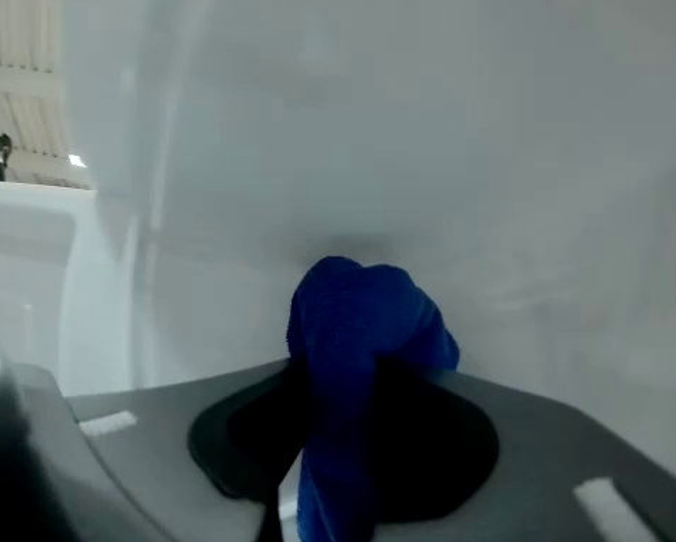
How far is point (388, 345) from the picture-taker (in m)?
0.091

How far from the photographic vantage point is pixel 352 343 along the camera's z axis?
0.283 ft

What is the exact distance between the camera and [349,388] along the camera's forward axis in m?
0.084

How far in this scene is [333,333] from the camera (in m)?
0.089

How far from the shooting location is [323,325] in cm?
9.2

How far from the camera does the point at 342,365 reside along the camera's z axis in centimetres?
8.5

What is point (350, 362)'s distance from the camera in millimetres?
85

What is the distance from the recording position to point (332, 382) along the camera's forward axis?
0.085m

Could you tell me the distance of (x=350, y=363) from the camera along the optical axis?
0.277ft
